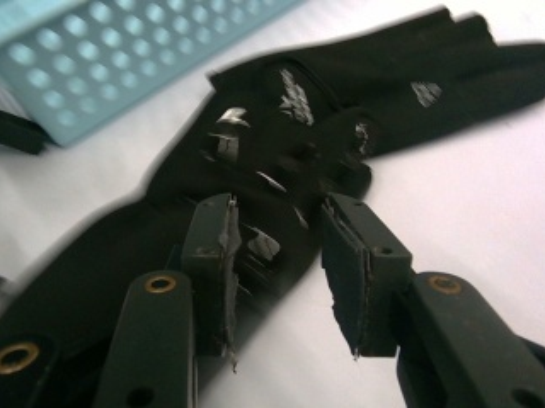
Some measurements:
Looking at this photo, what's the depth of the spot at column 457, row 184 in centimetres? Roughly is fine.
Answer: 21
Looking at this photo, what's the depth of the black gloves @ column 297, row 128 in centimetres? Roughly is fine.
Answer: 22
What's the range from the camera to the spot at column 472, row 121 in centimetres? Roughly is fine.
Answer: 23
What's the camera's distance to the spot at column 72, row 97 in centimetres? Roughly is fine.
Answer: 21
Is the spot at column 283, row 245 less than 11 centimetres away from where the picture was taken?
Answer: no
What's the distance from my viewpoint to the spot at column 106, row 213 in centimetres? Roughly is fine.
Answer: 20
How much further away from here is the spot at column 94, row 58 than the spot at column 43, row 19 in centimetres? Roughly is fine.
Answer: 3
